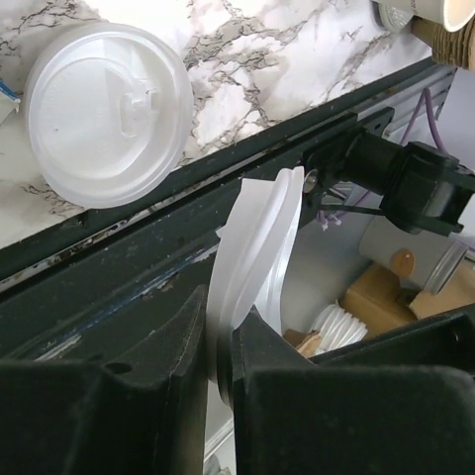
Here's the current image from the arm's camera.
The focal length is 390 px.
[request] In the wrist camera image, does the lid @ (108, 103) need to be moved right or left to be at the cup?
[reply] right
[request] To reach the cup, which vertical direction in the picture must the lid travel?
[reply] up
